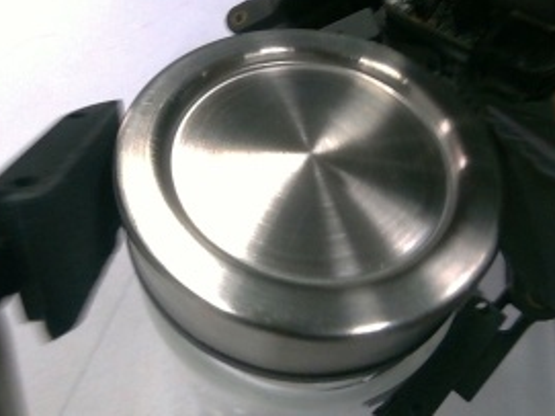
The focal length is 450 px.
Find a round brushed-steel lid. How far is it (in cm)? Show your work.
Location: (306, 175)
Edges: (121, 203), (498, 203)
Span in the image = 498 - 121 = 377 px
Real span ≈ 6.7 cm
Depth = focal length * real span / span in the image = 450 * 6.7 / 377 = 8.0 cm
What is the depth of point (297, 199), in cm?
7.9
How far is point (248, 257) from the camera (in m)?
0.073
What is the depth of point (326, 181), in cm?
8.2
